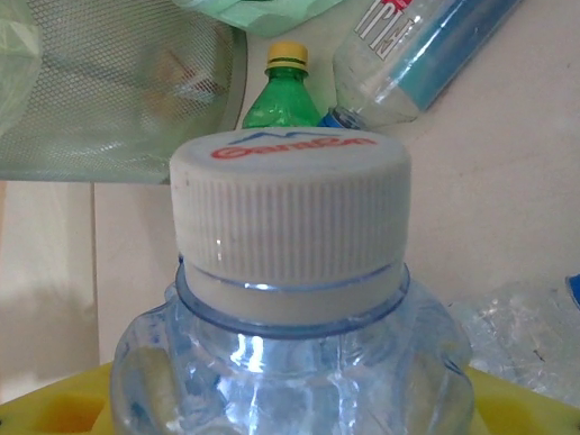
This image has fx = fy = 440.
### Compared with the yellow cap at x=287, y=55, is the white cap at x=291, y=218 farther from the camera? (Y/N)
N

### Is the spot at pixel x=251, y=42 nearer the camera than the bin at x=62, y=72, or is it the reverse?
the bin at x=62, y=72

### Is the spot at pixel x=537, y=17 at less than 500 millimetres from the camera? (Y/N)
Y

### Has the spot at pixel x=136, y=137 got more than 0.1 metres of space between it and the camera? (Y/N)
Y

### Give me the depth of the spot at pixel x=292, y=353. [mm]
~70 millimetres

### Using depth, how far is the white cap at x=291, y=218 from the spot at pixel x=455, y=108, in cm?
~22.9 centimetres

